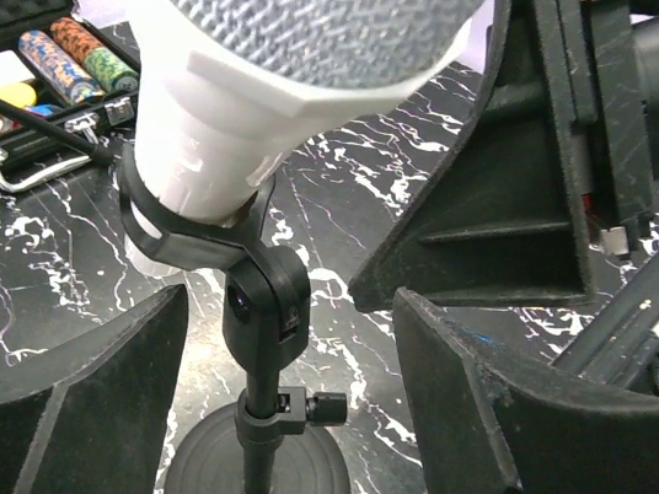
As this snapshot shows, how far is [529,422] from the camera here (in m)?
0.065

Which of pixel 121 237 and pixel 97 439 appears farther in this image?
pixel 121 237

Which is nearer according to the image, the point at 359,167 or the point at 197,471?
the point at 197,471

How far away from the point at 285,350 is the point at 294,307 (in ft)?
0.055

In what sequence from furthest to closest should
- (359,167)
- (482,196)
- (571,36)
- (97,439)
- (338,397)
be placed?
(359,167), (338,397), (482,196), (571,36), (97,439)

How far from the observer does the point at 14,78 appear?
525 millimetres

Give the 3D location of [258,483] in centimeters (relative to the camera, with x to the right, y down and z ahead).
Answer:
(-3.9, 13.1, 26.6)

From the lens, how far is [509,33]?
0.139m

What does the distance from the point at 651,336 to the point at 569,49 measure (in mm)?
371

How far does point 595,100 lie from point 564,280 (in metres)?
0.054

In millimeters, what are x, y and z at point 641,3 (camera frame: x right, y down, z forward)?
(108, -85, 172)

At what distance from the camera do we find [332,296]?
403mm

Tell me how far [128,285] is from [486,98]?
33.6 centimetres

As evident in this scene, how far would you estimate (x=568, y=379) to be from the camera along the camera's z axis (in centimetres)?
8.4

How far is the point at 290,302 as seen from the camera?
0.134 metres

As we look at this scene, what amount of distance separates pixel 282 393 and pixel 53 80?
1.628ft

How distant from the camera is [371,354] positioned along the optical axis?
0.373 meters

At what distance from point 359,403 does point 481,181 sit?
0.769 ft

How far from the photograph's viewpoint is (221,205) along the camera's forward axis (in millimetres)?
114

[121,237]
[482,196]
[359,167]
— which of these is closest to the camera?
[482,196]

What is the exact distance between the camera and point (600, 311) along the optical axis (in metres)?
0.423

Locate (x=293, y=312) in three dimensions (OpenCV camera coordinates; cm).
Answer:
(-1.0, 1.9, 13.6)
